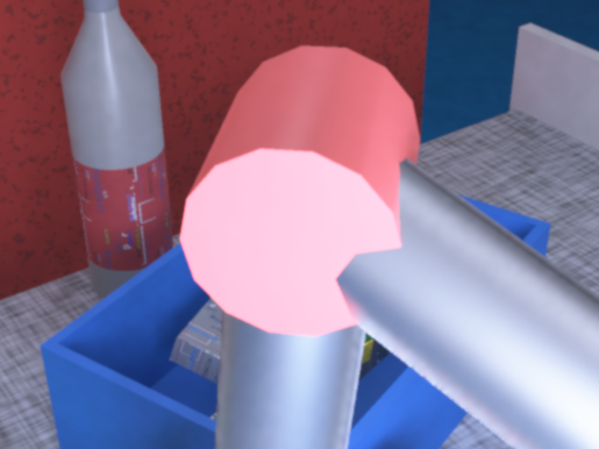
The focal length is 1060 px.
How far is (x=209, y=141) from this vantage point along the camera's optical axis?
4.595 ft

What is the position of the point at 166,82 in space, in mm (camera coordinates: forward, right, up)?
(1319, -165, 177)

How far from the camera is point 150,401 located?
76.4 centimetres

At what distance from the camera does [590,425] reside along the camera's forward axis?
32.6 cm

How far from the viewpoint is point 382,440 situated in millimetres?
766

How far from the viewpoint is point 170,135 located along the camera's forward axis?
1.358 m

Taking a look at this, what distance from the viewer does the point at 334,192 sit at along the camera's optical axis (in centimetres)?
34.1

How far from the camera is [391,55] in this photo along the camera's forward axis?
1.525 m

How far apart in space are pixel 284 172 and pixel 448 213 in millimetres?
58

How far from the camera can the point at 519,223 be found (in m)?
0.965

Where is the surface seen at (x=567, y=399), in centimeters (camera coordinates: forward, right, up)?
(32.9, 8.3, -5.4)

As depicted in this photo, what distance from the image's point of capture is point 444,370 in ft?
1.142

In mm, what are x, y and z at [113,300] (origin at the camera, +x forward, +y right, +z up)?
(865, -153, -63)
